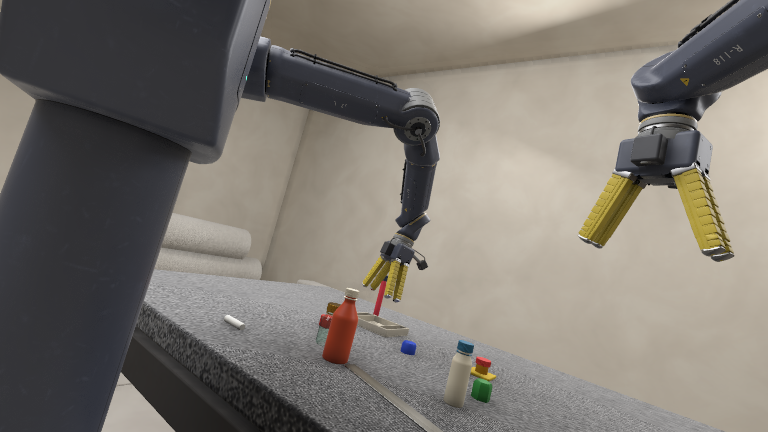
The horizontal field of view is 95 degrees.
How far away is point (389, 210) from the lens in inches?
113.79

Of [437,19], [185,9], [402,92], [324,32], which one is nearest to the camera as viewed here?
[185,9]

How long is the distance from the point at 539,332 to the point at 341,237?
172.6 centimetres

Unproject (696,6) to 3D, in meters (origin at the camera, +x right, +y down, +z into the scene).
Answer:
(1.577, -1.057, 1.775)

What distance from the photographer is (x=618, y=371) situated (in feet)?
6.046

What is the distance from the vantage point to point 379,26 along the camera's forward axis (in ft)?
8.424

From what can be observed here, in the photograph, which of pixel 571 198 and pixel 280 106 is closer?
pixel 571 198

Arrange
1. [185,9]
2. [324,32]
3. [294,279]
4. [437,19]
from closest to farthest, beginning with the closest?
[185,9] → [437,19] → [324,32] → [294,279]

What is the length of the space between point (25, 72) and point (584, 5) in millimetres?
2401

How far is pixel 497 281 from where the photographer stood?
2.286 meters

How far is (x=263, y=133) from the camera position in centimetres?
337.6

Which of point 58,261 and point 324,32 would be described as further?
point 324,32

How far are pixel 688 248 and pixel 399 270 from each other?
5.645 feet

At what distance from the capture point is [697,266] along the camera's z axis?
1.768 metres

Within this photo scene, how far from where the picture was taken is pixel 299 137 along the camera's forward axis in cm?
372.6

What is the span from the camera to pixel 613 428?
30.20 inches

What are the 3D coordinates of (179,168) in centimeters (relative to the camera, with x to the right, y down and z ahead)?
(-24.4, -5.7, 42.0)

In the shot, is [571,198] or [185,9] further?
[571,198]

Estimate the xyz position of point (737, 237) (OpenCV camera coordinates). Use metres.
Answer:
(1.722, 0.105, 1.713)

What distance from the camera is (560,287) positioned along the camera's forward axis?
6.824 ft

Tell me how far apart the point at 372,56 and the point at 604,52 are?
1706mm

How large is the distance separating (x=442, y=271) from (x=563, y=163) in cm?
106.4

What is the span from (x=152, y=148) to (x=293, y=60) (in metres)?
0.372
